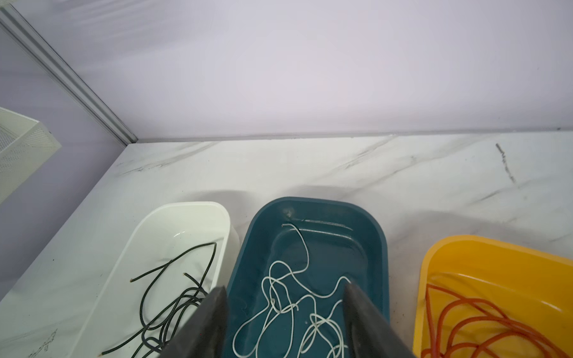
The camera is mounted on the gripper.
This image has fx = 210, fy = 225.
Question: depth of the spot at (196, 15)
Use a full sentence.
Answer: In camera coordinates, the spot at (196, 15) has a depth of 34.0 cm.

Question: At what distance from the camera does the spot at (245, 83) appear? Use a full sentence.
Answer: In this image, the depth of the spot at (245, 83) is roughly 41.8 cm.

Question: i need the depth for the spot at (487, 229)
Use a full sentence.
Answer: The distance between the lens and the spot at (487, 229) is 27.4 cm.

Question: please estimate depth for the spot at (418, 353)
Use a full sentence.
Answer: From where the picture was taken, the spot at (418, 353) is about 17.7 cm away.

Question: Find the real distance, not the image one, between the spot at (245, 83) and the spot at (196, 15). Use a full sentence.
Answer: Measured in 3D, the distance from the spot at (245, 83) to the spot at (196, 15) is 12.5 cm.

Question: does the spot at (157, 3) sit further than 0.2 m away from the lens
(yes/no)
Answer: yes

